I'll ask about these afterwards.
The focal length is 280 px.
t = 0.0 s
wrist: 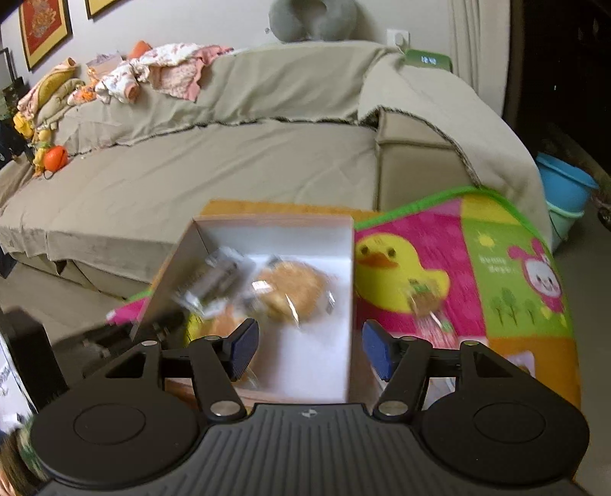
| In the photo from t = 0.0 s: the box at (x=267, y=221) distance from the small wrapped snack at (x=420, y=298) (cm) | 19 |
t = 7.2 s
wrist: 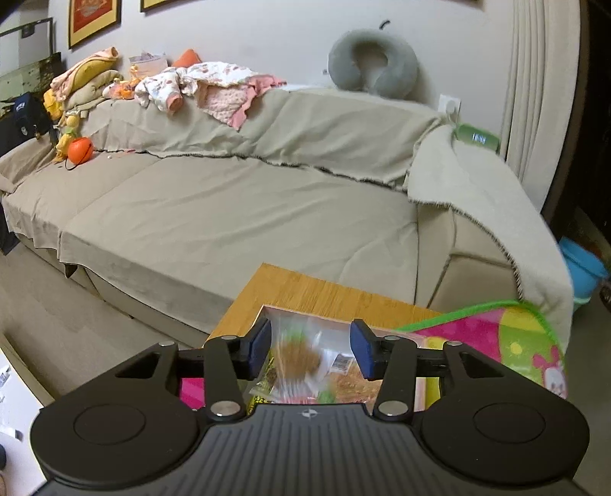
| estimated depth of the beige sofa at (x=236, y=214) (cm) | 72 |
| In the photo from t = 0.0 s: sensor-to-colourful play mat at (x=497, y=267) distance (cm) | 32 |
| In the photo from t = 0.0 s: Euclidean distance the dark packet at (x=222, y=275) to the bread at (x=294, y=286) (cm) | 9 |
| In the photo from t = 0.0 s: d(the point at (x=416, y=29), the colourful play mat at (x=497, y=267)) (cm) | 100 |
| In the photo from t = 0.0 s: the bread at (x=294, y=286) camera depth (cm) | 28 |
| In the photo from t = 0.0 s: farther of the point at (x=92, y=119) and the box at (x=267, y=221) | point at (x=92, y=119) |
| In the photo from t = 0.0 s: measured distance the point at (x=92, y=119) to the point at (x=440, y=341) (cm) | 166 |
